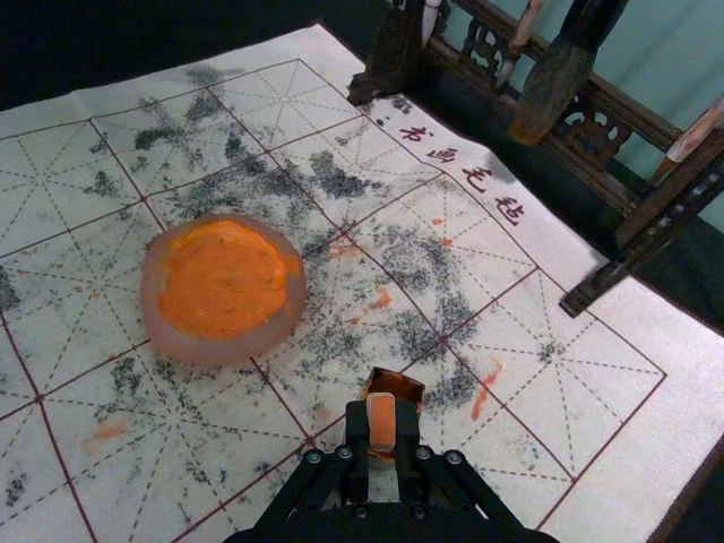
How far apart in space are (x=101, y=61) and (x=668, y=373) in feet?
1.619

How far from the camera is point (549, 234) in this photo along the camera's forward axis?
32.7 cm

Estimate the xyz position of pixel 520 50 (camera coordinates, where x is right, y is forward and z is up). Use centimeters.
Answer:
(10.5, 28.6, 14.3)

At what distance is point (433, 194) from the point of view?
328mm

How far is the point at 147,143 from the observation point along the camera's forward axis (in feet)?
1.099

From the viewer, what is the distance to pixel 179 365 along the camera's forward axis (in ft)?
0.794

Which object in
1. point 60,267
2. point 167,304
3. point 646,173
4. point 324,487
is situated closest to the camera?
point 324,487

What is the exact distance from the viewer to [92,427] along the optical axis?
0.218 metres

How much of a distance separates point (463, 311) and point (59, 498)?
0.755 feet

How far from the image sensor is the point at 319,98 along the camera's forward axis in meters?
0.392

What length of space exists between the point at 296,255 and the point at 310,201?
6.5 centimetres

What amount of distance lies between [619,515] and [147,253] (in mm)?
293

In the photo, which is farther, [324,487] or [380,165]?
[380,165]

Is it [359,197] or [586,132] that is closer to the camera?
[586,132]

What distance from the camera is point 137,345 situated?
24.6 centimetres

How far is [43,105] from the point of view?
0.342 m

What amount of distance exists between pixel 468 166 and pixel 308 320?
181 millimetres

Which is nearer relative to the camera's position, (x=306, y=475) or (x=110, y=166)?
(x=306, y=475)

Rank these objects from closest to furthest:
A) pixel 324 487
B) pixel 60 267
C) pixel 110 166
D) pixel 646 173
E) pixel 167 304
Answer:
pixel 324 487 → pixel 167 304 → pixel 60 267 → pixel 110 166 → pixel 646 173

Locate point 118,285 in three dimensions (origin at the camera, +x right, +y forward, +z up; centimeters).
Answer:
(-14.4, 26.5, -0.8)

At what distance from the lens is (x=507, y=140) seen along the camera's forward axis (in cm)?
38.5

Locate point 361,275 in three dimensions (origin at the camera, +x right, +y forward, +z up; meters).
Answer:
(0.001, 0.285, -0.003)

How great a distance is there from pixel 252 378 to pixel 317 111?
24.2 cm
